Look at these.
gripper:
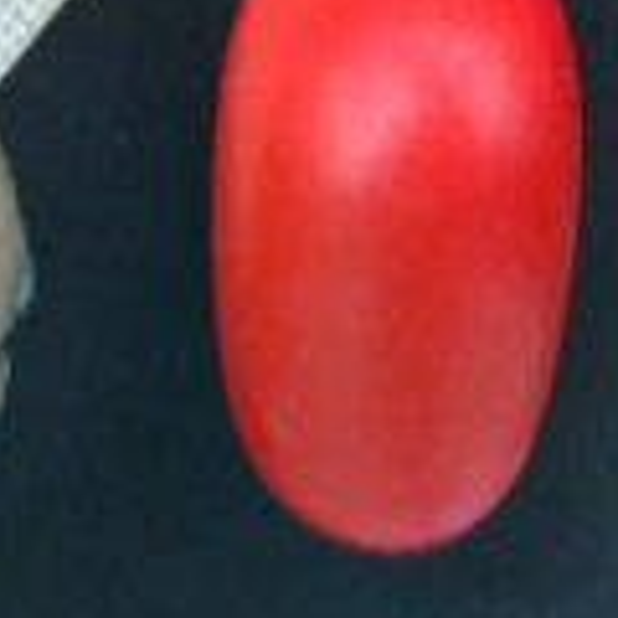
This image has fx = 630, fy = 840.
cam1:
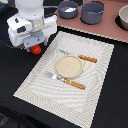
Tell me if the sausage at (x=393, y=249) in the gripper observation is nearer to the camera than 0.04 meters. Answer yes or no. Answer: No
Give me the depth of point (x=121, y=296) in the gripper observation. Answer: 0.116 meters
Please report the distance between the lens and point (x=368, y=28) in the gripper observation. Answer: 0.077 meters
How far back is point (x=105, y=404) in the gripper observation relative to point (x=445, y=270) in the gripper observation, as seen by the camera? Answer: 0.044 meters
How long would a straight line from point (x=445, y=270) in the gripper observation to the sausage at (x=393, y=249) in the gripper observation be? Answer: 0.007 meters
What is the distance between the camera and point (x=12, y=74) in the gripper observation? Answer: 0.102 meters
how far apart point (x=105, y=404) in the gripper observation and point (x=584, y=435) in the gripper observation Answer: 0.096 meters
